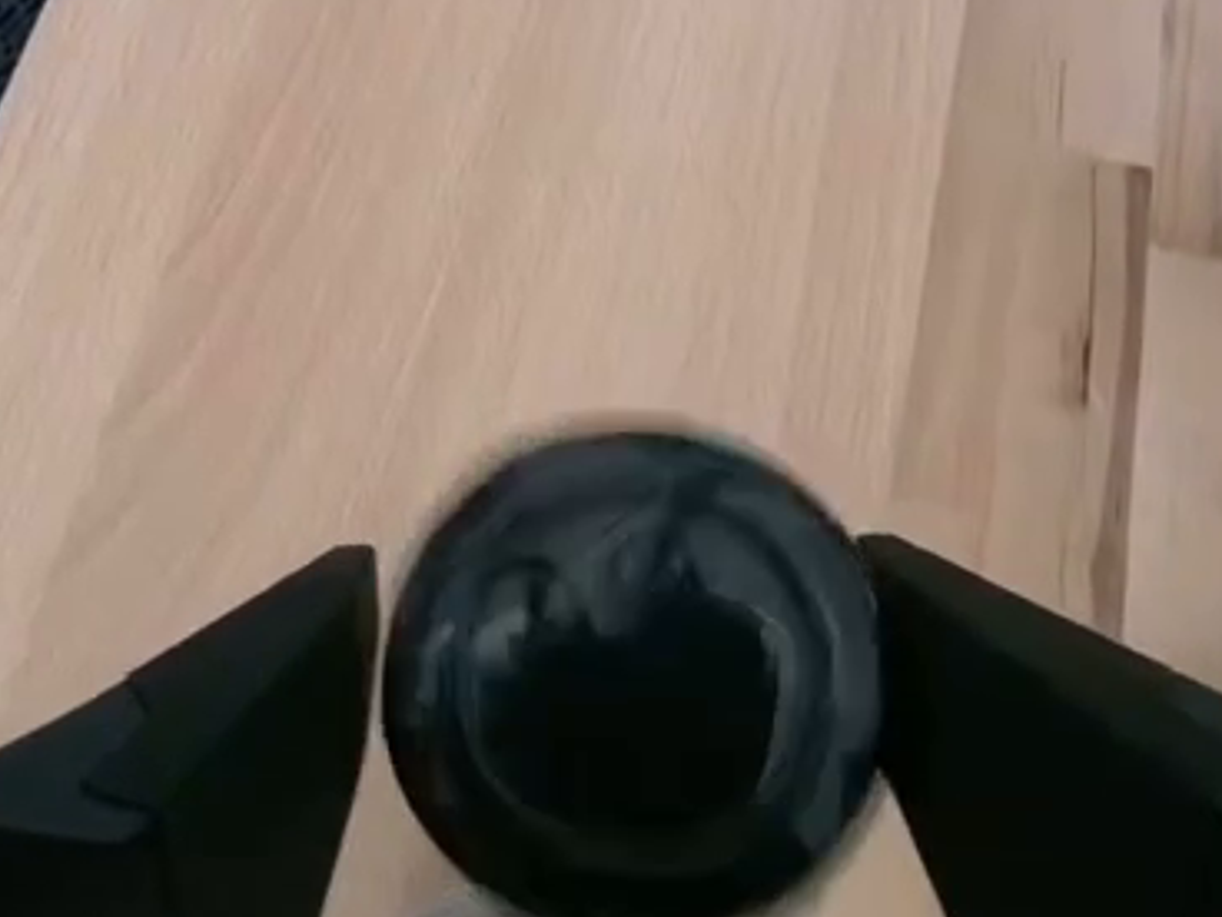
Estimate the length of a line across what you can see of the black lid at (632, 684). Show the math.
True span: about 4.1 cm
Endpoints: (383, 684), (878, 684)
Span in pixels = 878 - 383 = 495 px
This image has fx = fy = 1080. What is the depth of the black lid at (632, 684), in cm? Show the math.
Distance = focal length * true span / span in pixels = 1080 * 4.1 / 495 = 8.9 cm
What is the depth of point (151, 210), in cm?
22.0
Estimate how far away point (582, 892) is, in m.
0.09
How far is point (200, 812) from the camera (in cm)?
6.1
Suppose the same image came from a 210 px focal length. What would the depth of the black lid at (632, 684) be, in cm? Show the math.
Distance = focal length * true span / span in pixels = 210 * 4.1 / 495 = 1.7 cm
